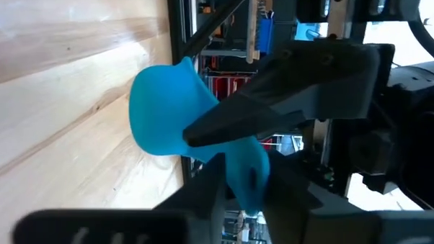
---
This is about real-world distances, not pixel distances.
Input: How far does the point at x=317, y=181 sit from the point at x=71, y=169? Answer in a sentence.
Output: The distance of the point at x=71, y=169 from the point at x=317, y=181 is about 17.5 centimetres.
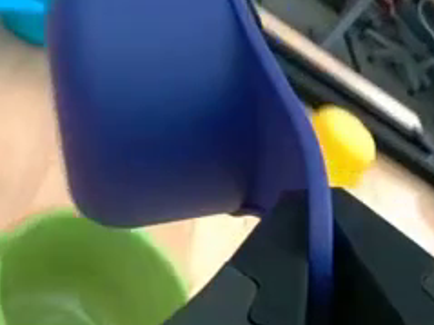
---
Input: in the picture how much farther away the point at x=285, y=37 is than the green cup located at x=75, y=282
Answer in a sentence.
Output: The point at x=285, y=37 is more remote from the camera than the green cup located at x=75, y=282 by 41.8 centimetres.
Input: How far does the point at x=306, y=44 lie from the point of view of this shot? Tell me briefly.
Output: The depth at the point at x=306, y=44 is 70.9 centimetres.
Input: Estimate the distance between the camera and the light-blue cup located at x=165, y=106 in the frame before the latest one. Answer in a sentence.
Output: As far as I can tell, the light-blue cup located at x=165, y=106 in the frame before the latest one is 11.6 centimetres from the camera.
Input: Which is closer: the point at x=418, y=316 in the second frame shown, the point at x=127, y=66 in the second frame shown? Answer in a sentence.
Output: Of the two, the point at x=418, y=316 in the second frame shown and the point at x=127, y=66 in the second frame shown, the one nearest the camera is the point at x=418, y=316 in the second frame shown.
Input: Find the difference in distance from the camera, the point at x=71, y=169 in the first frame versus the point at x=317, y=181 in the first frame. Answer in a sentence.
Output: With the point at x=317, y=181 in the first frame set to zero depth, the point at x=71, y=169 in the first frame sits at 3.8 centimetres.
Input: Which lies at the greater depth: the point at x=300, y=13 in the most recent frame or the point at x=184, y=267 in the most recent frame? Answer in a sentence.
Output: Between the point at x=300, y=13 in the most recent frame and the point at x=184, y=267 in the most recent frame, the more distant from the lens is the point at x=300, y=13 in the most recent frame.
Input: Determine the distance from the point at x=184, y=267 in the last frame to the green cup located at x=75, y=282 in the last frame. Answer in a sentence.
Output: Measured in 3D, the distance from the point at x=184, y=267 in the last frame to the green cup located at x=75, y=282 in the last frame is 9.1 centimetres.
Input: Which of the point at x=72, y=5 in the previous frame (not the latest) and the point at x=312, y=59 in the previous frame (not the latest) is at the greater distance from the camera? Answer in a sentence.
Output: Between the point at x=312, y=59 in the previous frame (not the latest) and the point at x=72, y=5 in the previous frame (not the latest), the one that lies farther from the camera is the point at x=72, y=5 in the previous frame (not the latest).
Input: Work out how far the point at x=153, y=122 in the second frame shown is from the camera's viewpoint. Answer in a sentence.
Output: The photo places the point at x=153, y=122 in the second frame shown at a depth of 12.8 centimetres.
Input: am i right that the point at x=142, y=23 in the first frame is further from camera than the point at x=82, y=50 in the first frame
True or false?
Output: True
